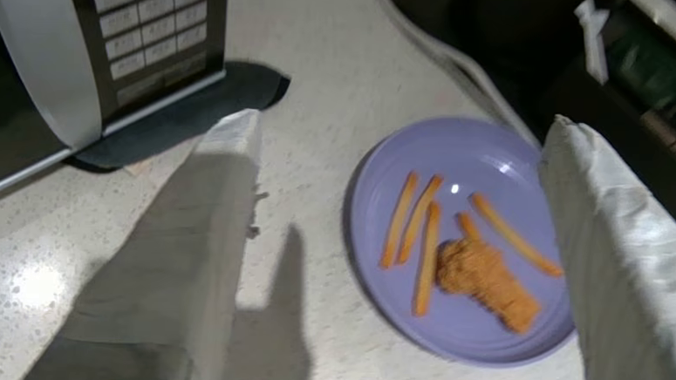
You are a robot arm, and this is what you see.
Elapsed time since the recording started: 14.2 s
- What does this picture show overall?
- A gripper's two pale, wrapped fingers reach over a speckled counter holding a purple plate with fries and a fried drumstick, next to what looks like a microwave.
- What depth does the camera see point (153,135) at?
- 39.0 centimeters.
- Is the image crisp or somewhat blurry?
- Somewhat blurry
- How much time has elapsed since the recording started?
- 14.2 seconds
- What's the z-distance of point (378,293) from the camera?
- 36.4 centimeters.
- Say the depth of the plate seen at (463,232).
- 40.1 centimeters.
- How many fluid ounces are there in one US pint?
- There are 16 US fluid ounces in one US pint.
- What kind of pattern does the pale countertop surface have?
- The pale surface is covered in small speckles.
